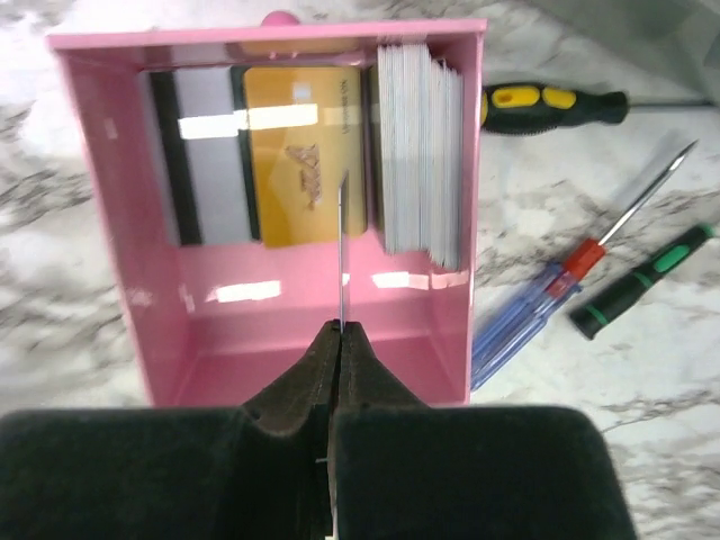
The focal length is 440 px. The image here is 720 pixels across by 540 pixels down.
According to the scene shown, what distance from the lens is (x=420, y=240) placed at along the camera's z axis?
0.197 meters

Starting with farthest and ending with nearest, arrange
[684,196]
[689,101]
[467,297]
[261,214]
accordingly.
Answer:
[684,196]
[689,101]
[261,214]
[467,297]

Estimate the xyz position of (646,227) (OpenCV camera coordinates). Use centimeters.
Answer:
(17.6, -2.8, 27.2)

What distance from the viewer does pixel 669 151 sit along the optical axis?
10.08 inches

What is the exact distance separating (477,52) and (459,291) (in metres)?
0.102

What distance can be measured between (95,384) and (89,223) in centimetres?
10.5

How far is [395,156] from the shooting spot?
183mm

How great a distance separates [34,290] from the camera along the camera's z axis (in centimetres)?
24.9

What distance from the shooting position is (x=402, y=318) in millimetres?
273

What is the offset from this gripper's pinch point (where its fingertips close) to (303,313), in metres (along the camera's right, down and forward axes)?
(-0.031, 0.005, 0.120)

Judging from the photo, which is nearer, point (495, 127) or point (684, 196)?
point (495, 127)

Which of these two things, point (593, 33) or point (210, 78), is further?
point (593, 33)

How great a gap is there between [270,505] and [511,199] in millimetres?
239

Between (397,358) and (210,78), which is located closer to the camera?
(210,78)

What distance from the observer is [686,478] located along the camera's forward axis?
0.355m

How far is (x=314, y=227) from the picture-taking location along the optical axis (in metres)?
0.223

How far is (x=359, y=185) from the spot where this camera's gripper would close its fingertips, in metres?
0.093

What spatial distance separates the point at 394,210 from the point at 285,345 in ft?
0.418

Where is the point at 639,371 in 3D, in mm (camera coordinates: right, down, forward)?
(197, 70, 311)

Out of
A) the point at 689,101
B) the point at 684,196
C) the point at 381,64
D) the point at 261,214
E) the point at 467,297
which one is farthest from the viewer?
the point at 684,196

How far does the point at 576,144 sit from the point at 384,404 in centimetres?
22.8

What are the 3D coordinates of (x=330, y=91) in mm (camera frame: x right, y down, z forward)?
(-15, -82, 199)

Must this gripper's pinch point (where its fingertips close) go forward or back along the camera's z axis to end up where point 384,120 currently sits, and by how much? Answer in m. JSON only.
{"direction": "forward", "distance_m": 0.028}

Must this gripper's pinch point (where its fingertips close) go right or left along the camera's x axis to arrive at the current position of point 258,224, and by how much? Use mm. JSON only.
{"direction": "left", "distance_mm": 48}

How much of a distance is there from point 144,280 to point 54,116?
0.321 ft

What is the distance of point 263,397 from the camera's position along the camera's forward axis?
0.085 m

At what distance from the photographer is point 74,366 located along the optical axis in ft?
0.880
